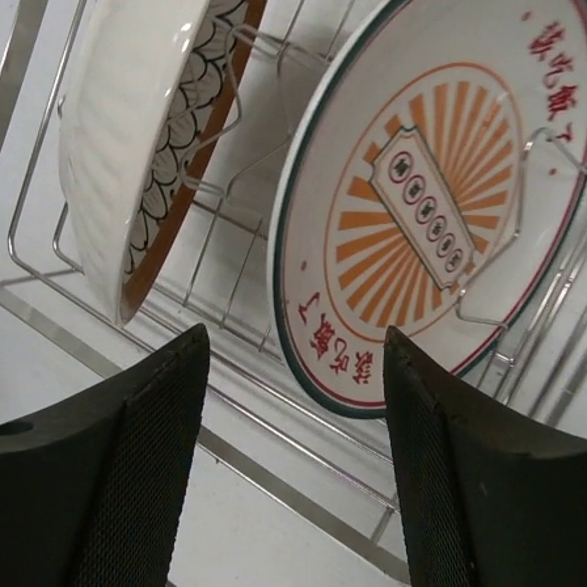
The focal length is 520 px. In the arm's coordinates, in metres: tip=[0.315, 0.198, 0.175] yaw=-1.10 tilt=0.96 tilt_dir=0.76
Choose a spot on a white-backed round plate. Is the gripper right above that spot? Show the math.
White-backed round plate: pixel (501, 13)
Going straight down, the gripper lands at: (309, 334)
Gap right in the picture: about 0.055 m
Gap up in the picture: about 0.106 m
Picture right, in the arm's axes = (cos(yaw), sin(yaw)) = (cos(-1.10), sin(-1.10)) = (0.454, -0.891)
Picture up, in the arm's axes = (-sin(yaw), cos(yaw)) = (0.891, 0.454)
Move = gap right * picture right + gap up * picture up = 0.055 * (0.454, -0.891) + 0.106 * (0.891, 0.454) = (0.119, -0.001) m
Goal = tip + move = (0.315, 0.198) + (0.119, -0.001) = (0.434, 0.197) m
Length of the move = sqrt(0.119^2 + (-0.001)^2) = 0.119 m
Lined up (within 0.02 m)? 0.119 >= 0.02, so no
